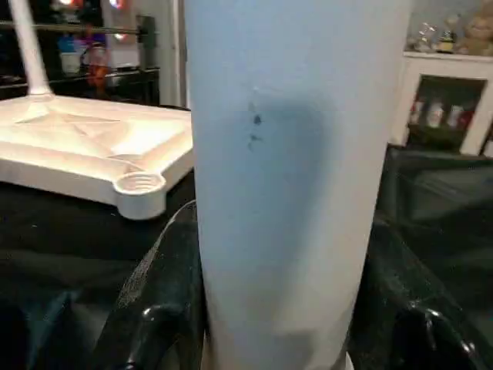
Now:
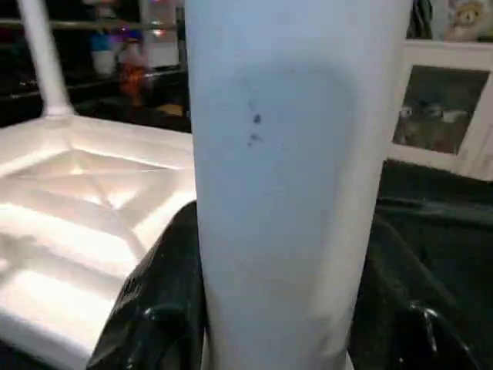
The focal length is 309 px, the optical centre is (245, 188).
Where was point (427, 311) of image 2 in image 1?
on the gripper
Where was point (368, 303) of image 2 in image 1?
on the gripper
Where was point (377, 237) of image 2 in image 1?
on the gripper
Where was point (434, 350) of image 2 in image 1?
on the gripper
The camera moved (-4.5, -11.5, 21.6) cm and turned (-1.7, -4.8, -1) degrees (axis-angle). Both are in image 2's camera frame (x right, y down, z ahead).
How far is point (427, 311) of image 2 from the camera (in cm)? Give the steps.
Match in image 1: it moves with the camera, so can't triangulate
Depth by eye: about 5.4 cm
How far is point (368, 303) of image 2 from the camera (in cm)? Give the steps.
Match in image 1: it moves with the camera, so can't triangulate
Depth by eye: about 6.7 cm
